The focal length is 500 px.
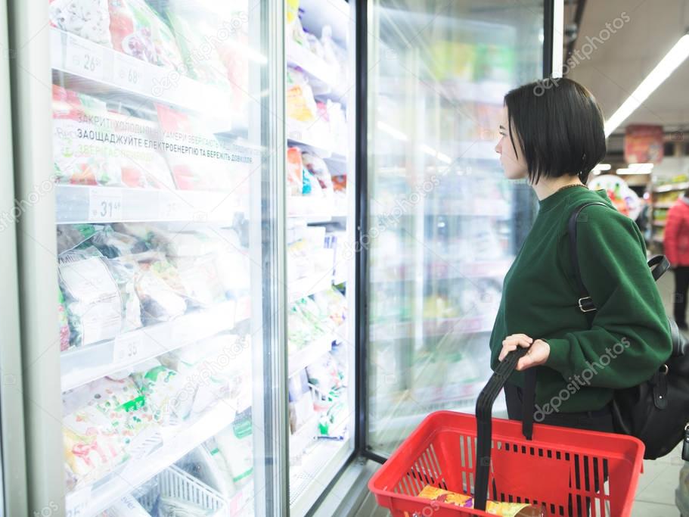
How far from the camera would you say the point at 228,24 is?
1.61 metres

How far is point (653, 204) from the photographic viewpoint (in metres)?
11.1

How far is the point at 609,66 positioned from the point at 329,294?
7.48 metres

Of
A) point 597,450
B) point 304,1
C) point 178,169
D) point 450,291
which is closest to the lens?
point 597,450

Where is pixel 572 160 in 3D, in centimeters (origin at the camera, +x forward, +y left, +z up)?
(113, -52, 22)

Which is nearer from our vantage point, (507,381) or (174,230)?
(507,381)

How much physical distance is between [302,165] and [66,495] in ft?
5.19

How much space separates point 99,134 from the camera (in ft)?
3.87

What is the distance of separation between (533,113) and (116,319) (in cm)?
111

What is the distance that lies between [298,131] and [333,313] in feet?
3.31

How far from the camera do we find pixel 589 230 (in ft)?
3.34

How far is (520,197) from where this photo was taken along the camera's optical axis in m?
2.45

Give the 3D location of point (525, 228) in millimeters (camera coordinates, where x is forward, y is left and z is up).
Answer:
(2413, -883, 148)

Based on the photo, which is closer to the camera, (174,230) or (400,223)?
(174,230)

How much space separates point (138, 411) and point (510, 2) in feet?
7.58

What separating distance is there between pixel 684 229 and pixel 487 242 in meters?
4.16

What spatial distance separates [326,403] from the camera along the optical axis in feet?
8.50

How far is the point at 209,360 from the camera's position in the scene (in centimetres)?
164

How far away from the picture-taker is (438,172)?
8.39 ft

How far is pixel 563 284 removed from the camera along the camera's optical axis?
42.4 inches

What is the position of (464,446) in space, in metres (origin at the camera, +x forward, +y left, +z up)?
(1.14, -0.28, -0.43)

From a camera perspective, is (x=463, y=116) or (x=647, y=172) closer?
(x=463, y=116)

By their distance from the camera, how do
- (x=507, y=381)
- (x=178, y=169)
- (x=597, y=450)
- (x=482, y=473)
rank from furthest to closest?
1. (x=178, y=169)
2. (x=507, y=381)
3. (x=597, y=450)
4. (x=482, y=473)
